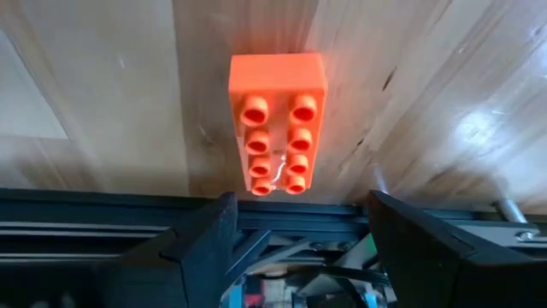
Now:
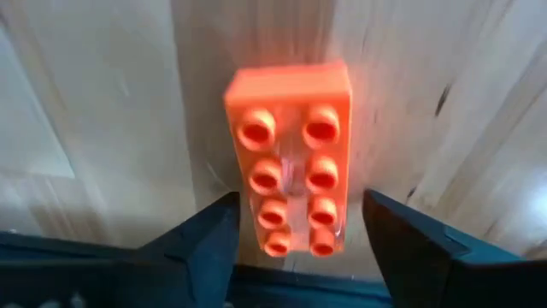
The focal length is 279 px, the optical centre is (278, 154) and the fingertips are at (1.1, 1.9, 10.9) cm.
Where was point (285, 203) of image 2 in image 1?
[269, 158]
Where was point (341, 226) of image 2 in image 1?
[311, 173]
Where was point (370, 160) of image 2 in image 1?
[332, 119]
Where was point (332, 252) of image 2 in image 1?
[302, 190]
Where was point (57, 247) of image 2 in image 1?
[51, 198]
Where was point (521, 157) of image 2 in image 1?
[439, 115]
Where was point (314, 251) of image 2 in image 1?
[289, 190]
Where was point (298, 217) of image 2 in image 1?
[278, 167]
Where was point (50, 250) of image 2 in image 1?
[45, 200]
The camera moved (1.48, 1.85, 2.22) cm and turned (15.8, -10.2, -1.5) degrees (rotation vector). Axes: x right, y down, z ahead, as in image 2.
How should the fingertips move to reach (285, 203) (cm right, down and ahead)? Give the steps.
Same point in image 1: (269, 158)
Lens distortion: small
Corrected for the turn = (269, 158) rotated by (-15.8, 10.2, 1.5) degrees = (319, 238)
Disparity in y = 238 - 203 = 35 px
Pixels from centre = 238 - 154 = 84 px
Depth = (focal length × move down - pixels from centre × move ahead) / disparity = (279 × 1.85 - 84 × 2.22) / 35 = (516.15 - 186.48) / 35 = 329.67 / 35 = 9.4 cm
Right of the camera = (x - centre x) × depth / focal length = (285 - 278) × 9.4 / 279 = 0.2 cm
Down from the camera = (y - centre y) × depth / focal length = (203 - 154) × 9.4 / 279 = 1.7 cm
Offset = (right, down, depth) - fingertips = (0.2, 1.7, 9.4) - (1.1, 1.9, 10.9) = (-0.9, -0.2, -1.5) cm
Between the fingers? yes
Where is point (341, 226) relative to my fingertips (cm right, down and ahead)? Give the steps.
Same point in image 1: (311, 173)
Lens distortion: small
Corrected for the turn = (311, 173) rotated by (-15.8, 10.2, 1.5) degrees = (365, 258)
Disparity in y = 258 - 226 = 32 px
Pixels from centre = 258 - 154 = 104 px
Depth = (focal length × move down - pixels from centre × move ahead) / disparity = (279 × 1.85 - 104 × 2.22) / 32 = (516.15 - 230.88) / 32 = 285.27 / 32 = 8.9 cm
Right of the camera = (x - centre x) × depth / focal length = (341 - 278) × 8.9 / 279 = 2.0 cm
Down from the camera = (y - centre y) × depth / focal length = (226 - 154) × 8.9 / 279 = 2.3 cm
Offset = (right, down, depth) - fingertips = (2.0, 2.3, 8.9) - (1.1, 1.9, 10.9) = (0.9, 0.4, -2.0) cm
Between the fingers? yes
